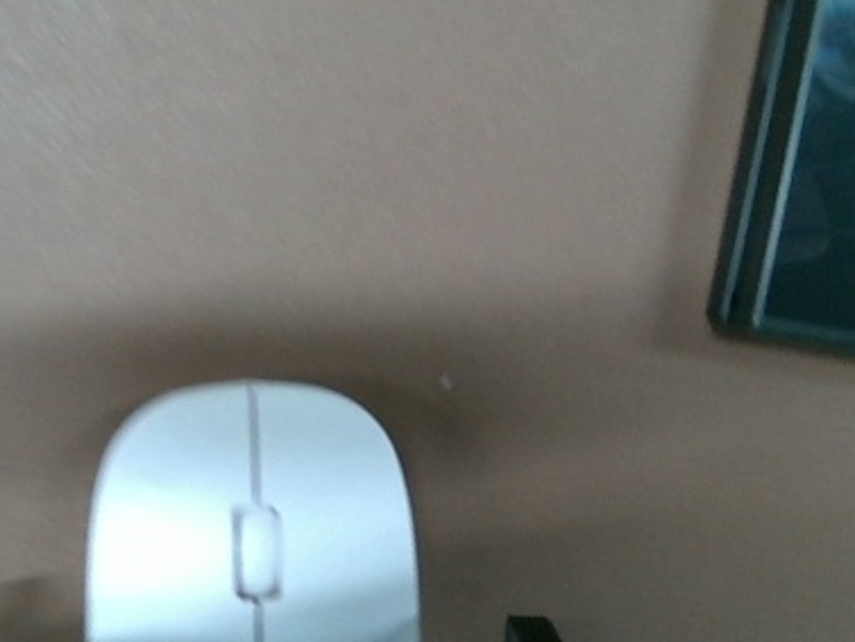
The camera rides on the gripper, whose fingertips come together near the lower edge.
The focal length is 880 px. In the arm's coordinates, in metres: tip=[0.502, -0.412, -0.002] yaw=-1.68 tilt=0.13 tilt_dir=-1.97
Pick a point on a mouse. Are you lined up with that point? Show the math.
Mouse: pixel (252, 588)
Going straight down, the gripper lands at: (246, 637)
Error right in the image: about 0.000 m
Error up in the image: about 0.014 m
Image right, in the arm's axes = (cos(yaw), sin(yaw)) = (cos(-1.68), sin(-1.68)) = (-0.109, -0.994)
Image up, in the arm's axes = (-sin(yaw), cos(yaw)) = (0.994, -0.109)
Move = error right * image right + error up * image up = 0.000 * (-0.109, -0.994) + 0.014 * (0.994, -0.109) = (0.014, -0.002) m
Target = tip + move = (0.502, -0.412) + (0.014, -0.002) = (0.516, -0.414) m
Length of the move = sqrt(0.014^2 + (-0.002)^2) = 0.014 m
Lined up (within 0.02 m)? 0.014 < 0.02, so yes
